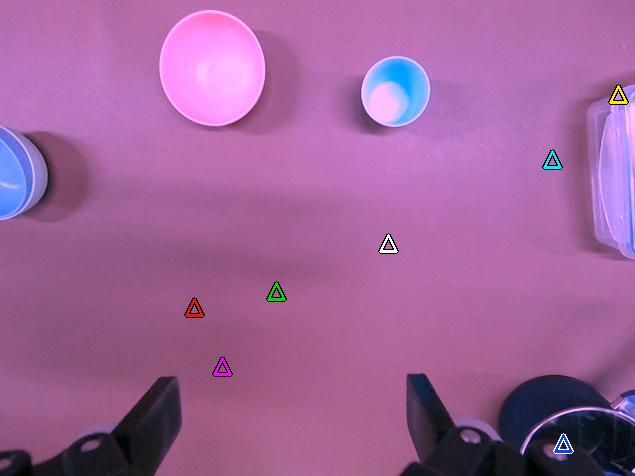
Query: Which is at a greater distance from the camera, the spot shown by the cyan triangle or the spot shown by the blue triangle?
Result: spot shown by the cyan triangle
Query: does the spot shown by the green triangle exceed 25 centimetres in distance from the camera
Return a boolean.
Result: true
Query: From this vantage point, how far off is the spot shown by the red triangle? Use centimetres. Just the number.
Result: 60.3
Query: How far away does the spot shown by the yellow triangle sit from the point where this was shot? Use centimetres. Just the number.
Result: 45.1
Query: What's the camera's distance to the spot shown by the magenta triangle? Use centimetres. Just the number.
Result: 62.1
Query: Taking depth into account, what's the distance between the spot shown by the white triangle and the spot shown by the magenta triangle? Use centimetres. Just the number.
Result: 33.2
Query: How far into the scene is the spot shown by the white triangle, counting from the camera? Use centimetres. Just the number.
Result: 55.1
